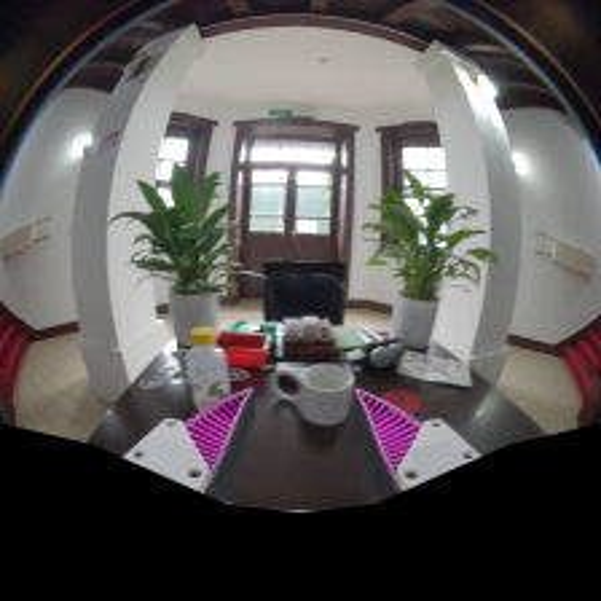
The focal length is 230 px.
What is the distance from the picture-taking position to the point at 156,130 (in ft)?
3.321

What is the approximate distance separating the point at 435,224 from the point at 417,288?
21.3 cm

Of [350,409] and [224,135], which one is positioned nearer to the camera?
[350,409]

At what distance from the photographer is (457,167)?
1.085 metres

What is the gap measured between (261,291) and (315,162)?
7.679 ft

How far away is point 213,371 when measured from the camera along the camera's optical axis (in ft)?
1.130

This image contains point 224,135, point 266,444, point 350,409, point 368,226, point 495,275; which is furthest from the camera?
point 224,135

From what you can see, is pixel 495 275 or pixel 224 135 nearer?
pixel 495 275

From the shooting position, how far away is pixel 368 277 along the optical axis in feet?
11.629

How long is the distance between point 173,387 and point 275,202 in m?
3.598

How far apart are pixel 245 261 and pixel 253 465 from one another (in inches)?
146.43

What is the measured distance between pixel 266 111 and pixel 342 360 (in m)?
3.865

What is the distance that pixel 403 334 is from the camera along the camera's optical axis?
27.02 inches

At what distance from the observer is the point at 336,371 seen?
0.427 metres

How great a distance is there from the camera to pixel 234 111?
8.928 feet

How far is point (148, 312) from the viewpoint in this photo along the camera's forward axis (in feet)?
4.558

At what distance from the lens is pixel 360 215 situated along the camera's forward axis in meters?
3.294

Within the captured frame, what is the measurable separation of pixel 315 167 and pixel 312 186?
0.335 metres

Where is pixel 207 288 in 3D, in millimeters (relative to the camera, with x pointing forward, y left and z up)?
(645, 271, 33)

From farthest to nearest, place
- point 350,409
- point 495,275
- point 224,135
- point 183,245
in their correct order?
point 224,135 → point 495,275 → point 183,245 → point 350,409

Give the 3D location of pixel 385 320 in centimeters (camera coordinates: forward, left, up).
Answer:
(314.1, -117.2, -29.3)

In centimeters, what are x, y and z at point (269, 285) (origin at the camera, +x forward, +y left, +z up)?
(120.9, 16.4, 7.2)
